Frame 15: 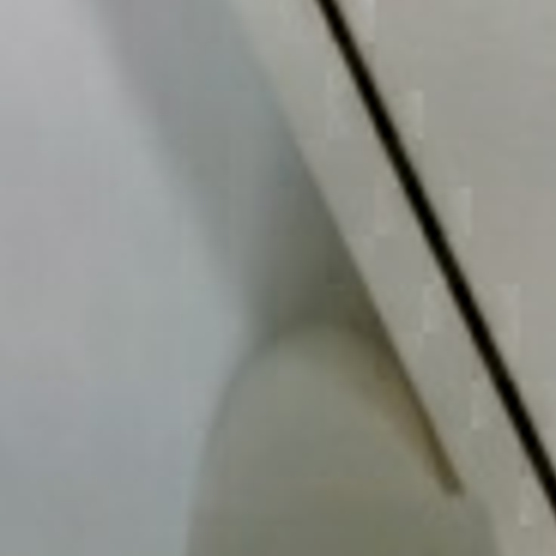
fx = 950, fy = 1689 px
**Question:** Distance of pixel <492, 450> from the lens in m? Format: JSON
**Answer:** {"answer_m": 0.102}

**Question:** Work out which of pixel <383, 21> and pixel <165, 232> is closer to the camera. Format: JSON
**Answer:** {"answer": "pixel <383, 21>"}

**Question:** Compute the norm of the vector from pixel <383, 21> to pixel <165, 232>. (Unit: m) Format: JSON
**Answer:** {"answer_m": 0.039}

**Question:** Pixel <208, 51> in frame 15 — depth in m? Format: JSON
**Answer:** {"answer_m": 0.119}

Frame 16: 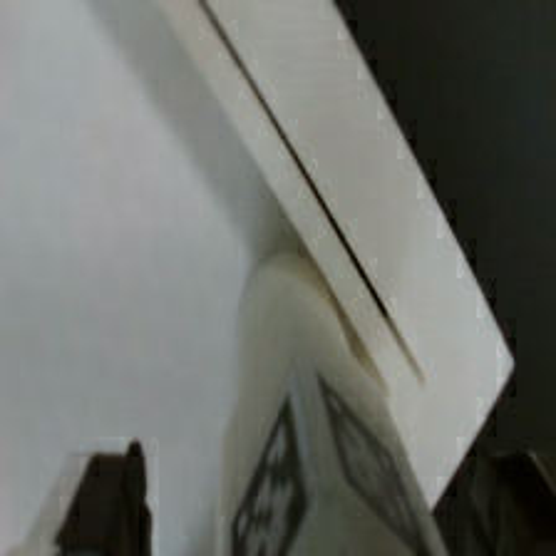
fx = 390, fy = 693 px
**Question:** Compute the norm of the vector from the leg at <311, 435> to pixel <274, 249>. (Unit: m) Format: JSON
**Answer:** {"answer_m": 0.065}

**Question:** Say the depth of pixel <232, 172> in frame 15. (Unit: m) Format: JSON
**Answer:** {"answer_m": 0.122}

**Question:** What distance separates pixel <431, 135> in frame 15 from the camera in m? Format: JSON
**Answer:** {"answer_m": 0.097}

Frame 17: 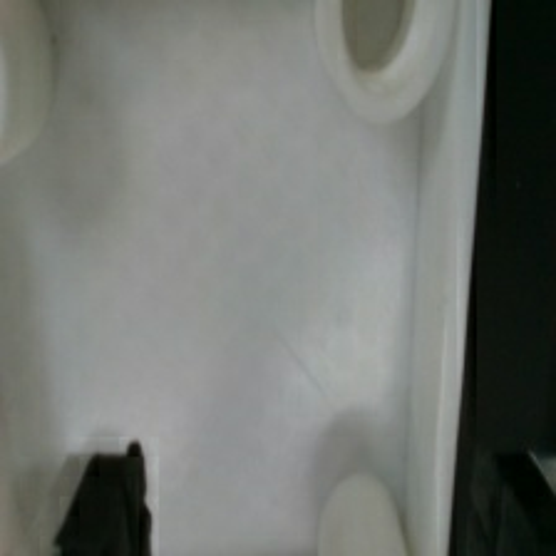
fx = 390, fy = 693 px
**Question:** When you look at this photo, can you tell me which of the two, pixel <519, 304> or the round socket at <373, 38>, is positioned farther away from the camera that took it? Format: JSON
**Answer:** {"answer": "pixel <519, 304>"}

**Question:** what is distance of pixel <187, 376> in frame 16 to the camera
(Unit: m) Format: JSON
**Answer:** {"answer_m": 0.129}

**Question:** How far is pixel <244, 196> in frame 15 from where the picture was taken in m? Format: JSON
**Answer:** {"answer_m": 0.122}

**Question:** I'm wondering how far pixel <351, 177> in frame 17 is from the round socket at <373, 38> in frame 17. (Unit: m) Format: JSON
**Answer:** {"answer_m": 0.026}

